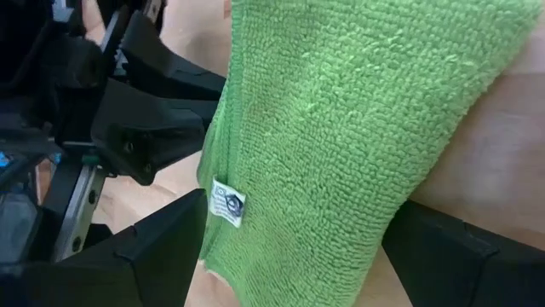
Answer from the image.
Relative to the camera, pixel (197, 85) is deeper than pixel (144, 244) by 3 in.
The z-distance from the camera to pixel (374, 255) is 4 in.
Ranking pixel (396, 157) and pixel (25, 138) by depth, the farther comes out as pixel (25, 138).
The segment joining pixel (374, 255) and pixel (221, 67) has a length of 5 in.
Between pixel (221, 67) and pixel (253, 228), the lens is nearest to pixel (253, 228).
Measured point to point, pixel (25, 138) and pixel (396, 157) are 6 in apart.
